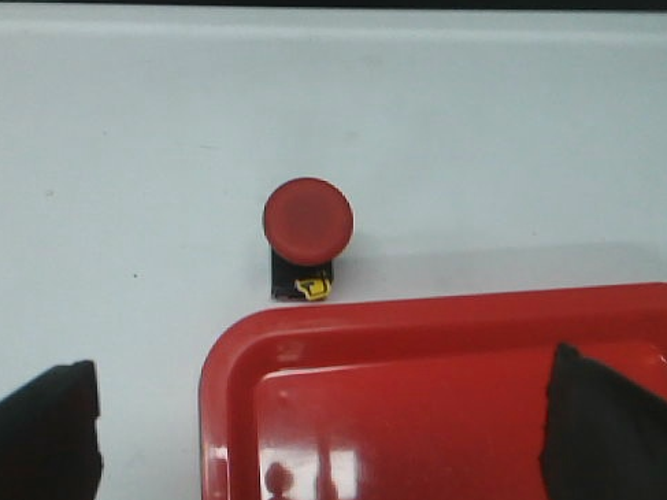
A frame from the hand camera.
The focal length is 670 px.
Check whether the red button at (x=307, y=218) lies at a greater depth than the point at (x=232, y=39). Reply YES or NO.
NO.

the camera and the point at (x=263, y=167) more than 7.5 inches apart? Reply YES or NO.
YES.

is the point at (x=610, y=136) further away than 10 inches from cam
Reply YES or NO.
YES.

